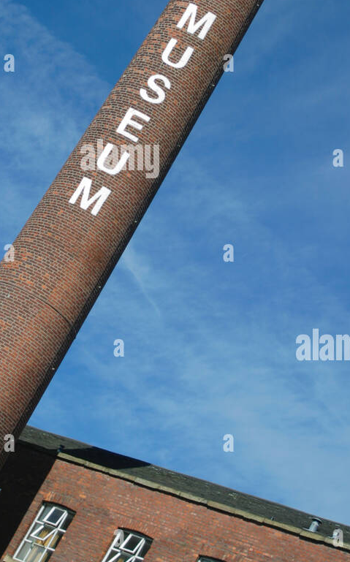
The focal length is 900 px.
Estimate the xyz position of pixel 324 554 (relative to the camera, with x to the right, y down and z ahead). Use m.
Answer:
(3.21, 5.86, 20.33)

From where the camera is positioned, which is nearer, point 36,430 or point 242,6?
point 242,6

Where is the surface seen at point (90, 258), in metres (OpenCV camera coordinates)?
(-1.74, -0.47, 18.60)

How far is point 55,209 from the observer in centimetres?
1876

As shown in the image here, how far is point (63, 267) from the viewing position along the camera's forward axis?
18.2 metres

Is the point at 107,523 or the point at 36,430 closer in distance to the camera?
the point at 107,523

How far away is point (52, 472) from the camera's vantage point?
22.9 meters

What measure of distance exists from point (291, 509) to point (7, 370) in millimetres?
12075

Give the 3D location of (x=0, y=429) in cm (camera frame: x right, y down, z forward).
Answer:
(-334, 282, 1733)

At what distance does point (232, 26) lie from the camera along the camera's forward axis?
68.5 ft

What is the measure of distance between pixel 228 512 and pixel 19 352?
22.6 ft

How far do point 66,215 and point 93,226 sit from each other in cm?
62

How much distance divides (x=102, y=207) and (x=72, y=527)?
26.6ft

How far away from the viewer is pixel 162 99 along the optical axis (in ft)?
64.6

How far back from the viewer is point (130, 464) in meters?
25.6

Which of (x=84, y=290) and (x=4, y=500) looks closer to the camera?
(x=84, y=290)

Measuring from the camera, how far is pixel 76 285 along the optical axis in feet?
60.4

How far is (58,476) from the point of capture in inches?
897

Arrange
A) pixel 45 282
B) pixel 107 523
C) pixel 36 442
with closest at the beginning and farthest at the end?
pixel 45 282 → pixel 107 523 → pixel 36 442

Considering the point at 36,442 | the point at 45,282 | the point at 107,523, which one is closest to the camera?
the point at 45,282

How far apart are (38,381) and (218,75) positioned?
27.6 feet

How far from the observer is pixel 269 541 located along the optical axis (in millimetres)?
20763

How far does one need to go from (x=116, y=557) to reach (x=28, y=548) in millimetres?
2219
